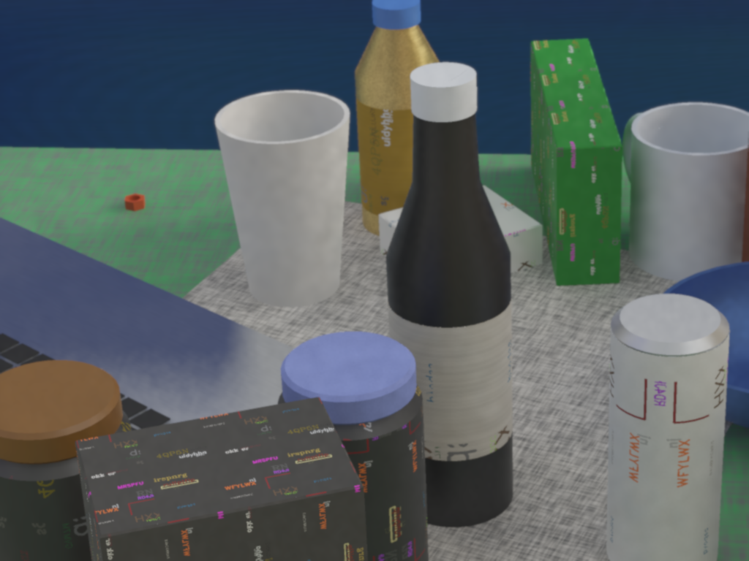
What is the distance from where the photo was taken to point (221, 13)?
4.917 ft

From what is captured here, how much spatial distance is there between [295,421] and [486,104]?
2.678 ft

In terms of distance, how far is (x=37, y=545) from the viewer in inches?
30.58

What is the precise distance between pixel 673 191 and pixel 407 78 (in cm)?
18.0

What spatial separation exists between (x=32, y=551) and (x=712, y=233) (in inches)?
20.47

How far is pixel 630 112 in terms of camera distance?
4.899ft

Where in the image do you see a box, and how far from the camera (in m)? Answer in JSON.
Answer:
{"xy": [576, 163], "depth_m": 1.119}

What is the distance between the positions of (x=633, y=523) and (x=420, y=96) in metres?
0.222

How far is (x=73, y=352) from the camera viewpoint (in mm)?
1088

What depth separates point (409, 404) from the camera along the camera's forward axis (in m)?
0.834

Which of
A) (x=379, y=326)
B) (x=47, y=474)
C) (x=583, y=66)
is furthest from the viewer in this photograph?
(x=583, y=66)

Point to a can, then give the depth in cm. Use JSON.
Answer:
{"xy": [665, 429], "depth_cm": 84.5}

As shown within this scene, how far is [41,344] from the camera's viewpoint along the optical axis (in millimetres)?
1098

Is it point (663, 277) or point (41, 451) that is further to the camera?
point (663, 277)

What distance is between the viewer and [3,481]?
30.15 inches

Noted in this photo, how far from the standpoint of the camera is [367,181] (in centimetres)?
121.8

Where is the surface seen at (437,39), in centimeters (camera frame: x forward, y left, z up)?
(148.6, -4.9, 19.0)

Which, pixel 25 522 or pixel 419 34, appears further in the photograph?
pixel 419 34

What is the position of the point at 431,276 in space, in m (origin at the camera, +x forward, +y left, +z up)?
(0.876, -0.026, 0.002)
